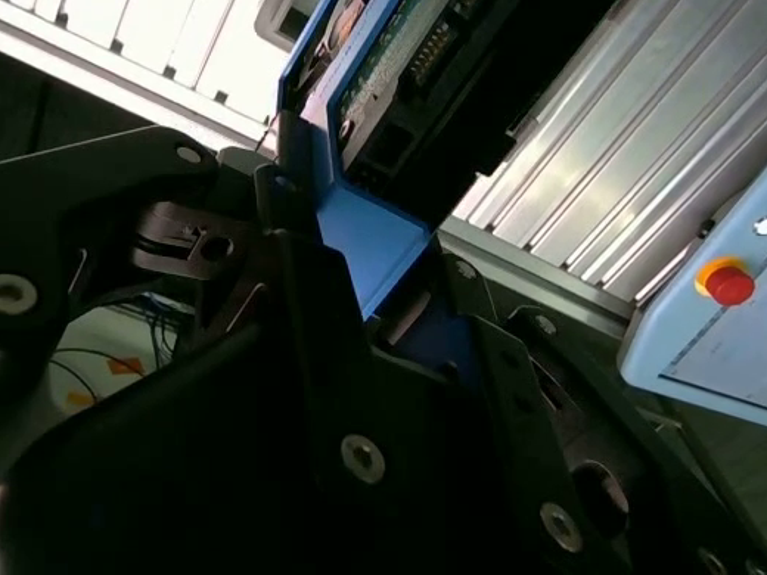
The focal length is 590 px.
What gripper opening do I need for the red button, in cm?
2.8

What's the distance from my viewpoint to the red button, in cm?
42.9

